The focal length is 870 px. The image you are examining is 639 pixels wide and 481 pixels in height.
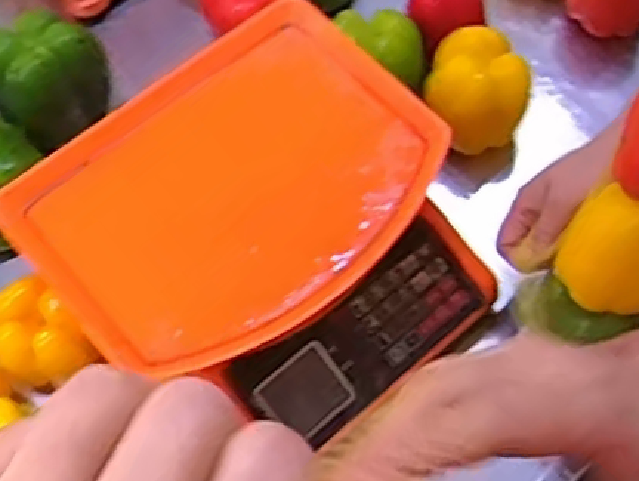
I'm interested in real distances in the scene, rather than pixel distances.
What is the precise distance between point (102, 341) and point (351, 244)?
0.181 metres

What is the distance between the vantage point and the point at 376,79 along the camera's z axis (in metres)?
0.670

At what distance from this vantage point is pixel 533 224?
2.077ft

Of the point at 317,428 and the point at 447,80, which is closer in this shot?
the point at 317,428

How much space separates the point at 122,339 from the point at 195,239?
92mm

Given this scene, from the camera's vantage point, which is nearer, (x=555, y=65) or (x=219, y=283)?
(x=219, y=283)

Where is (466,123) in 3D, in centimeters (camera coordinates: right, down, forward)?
(12.7, -10.1, 74.7)

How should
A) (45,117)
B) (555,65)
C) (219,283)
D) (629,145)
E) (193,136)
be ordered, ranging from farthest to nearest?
1. (555,65)
2. (45,117)
3. (193,136)
4. (219,283)
5. (629,145)

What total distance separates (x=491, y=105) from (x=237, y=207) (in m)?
0.242

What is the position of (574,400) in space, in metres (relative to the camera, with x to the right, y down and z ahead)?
(0.082, 0.051, 0.272)

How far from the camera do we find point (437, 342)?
2.223ft

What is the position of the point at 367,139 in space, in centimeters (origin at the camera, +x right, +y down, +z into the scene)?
(3.6, -7.6, 65.4)

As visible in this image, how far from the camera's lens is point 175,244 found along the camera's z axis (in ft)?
2.067

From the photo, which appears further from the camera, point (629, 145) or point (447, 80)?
point (447, 80)

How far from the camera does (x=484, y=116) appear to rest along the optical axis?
0.740 m

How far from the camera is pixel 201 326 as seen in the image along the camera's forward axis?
592 mm

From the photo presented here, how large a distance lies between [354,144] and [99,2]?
36.7cm

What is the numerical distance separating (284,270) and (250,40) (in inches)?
8.07

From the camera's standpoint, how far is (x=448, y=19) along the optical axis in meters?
0.750

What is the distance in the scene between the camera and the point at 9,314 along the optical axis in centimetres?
65.8

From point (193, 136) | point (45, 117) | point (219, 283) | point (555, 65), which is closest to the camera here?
point (219, 283)

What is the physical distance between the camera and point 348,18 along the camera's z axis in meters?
0.764

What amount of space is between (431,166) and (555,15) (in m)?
0.316
